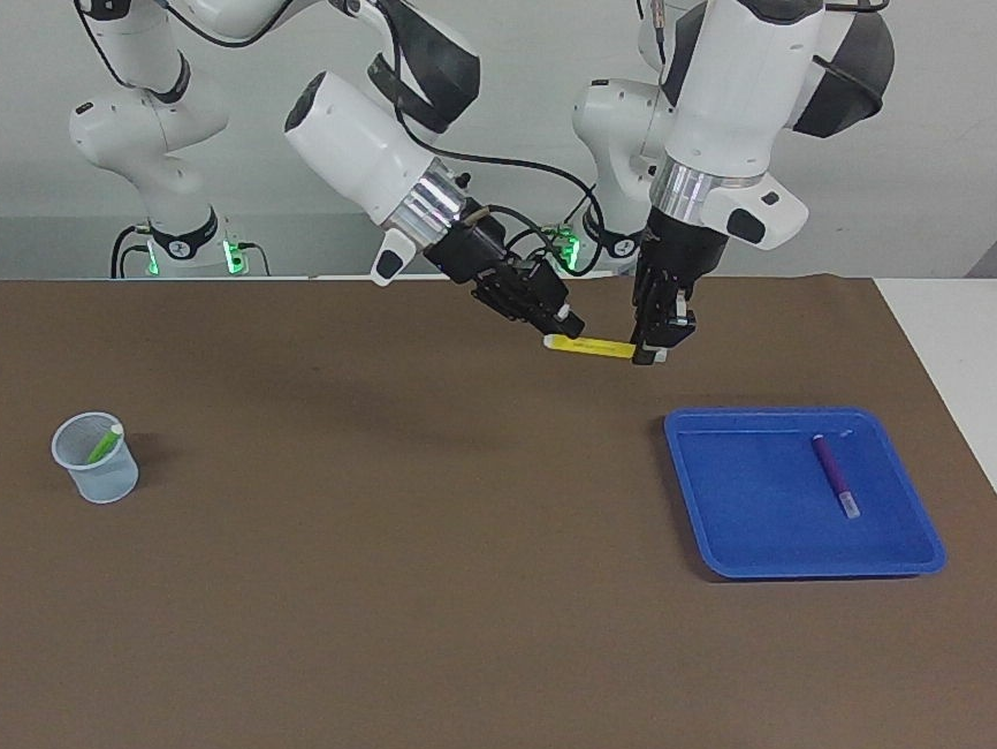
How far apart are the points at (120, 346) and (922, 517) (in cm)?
120.9
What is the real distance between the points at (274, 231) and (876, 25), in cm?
156.8
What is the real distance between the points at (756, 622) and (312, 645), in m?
0.560
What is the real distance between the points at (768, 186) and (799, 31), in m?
0.124
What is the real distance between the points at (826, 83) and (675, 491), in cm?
55.5
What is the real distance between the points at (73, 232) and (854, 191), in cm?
212.2
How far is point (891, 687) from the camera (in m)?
0.854
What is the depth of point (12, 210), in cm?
184.5
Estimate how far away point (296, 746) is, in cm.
80.7
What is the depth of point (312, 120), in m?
0.634
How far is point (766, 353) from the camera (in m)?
1.159
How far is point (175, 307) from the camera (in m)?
1.199
